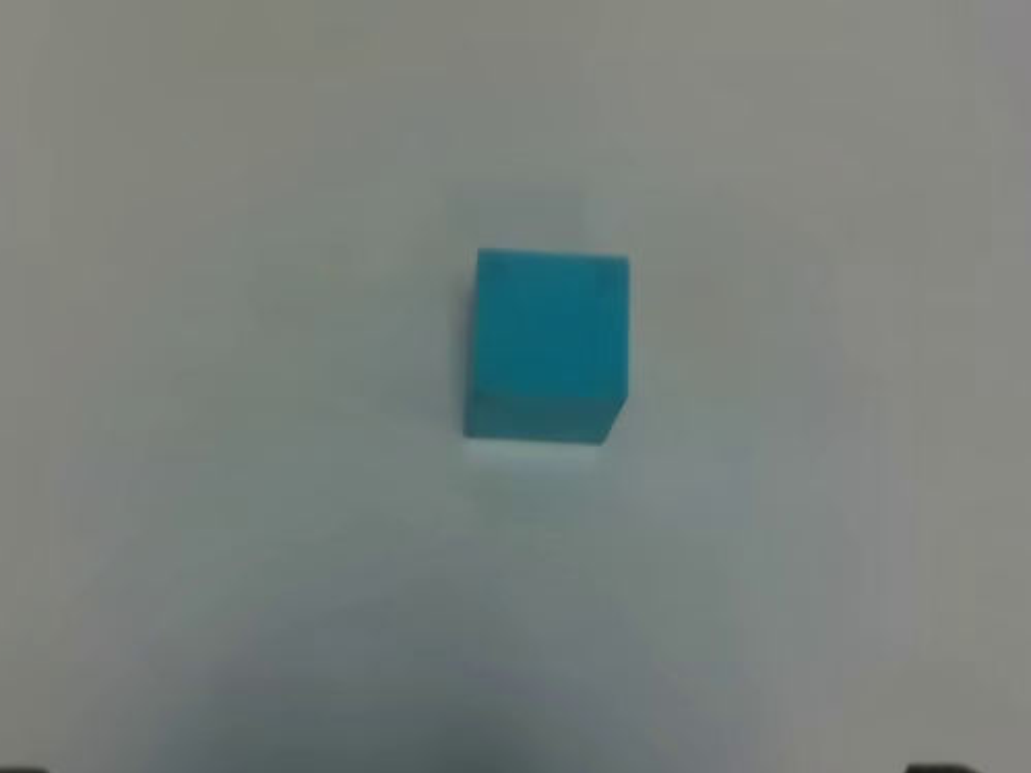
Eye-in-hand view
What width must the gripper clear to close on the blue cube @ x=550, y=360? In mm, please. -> Looks like 39 millimetres.
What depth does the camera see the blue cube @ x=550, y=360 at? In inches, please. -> It's roughly 12.3 inches from the lens.
